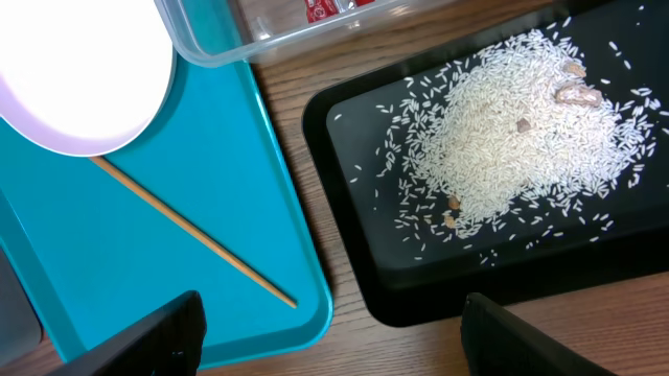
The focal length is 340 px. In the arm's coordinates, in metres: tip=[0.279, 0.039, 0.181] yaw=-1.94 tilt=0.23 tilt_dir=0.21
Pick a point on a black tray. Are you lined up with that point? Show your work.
Black tray: at (414, 290)
Going straight down, the gripper lands at: (361, 175)
Error right in the image ≈ 0.048 m
Error up in the image ≈ -0.098 m
Image right, in the arm's axes = (cos(yaw), sin(yaw)) = (cos(-1.94), sin(-1.94)) = (-0.361, -0.933)
Image up, in the arm's axes = (-sin(yaw), cos(yaw)) = (0.933, -0.361)
Move = error right * image right + error up * image up = 0.048 * (-0.361, -0.933) + (-0.098) * (0.933, -0.361) = (-0.109, -0.009) m
New position = tip + move = (0.279, 0.039) + (-0.109, -0.009) = (0.170, 0.030) m
Distance to move = sqrt((-0.109)^2 + (-0.009)^2) = 0.109 m
Lined up (within 0.02 m)? 0.109 >= 0.02, so no
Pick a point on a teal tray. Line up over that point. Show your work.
Teal tray: at (106, 259)
Going straight down, the gripper lands at: (361, 175)
Error right in the image ≈ -0.249 m
Error up in the image ≈ -0.093 m
Image right, in the arm's axes = (cos(yaw), sin(yaw)) = (cos(-1.94), sin(-1.94)) = (-0.361, -0.933)
Image up, in the arm's axes = (-sin(yaw), cos(yaw)) = (0.933, -0.361)
Move = error right * image right + error up * image up = -0.249 * (-0.361, -0.933) + (-0.093) * (0.933, -0.361) = (0.003, 0.266) m
New position = tip + move = (0.279, 0.039) + (0.003, 0.266) = (0.282, 0.305) m
Distance to move = sqrt(0.003^2 + 0.266^2) = 0.266 m
Lined up to begin with (within 0.02 m)? 0.266 >= 0.02, so no
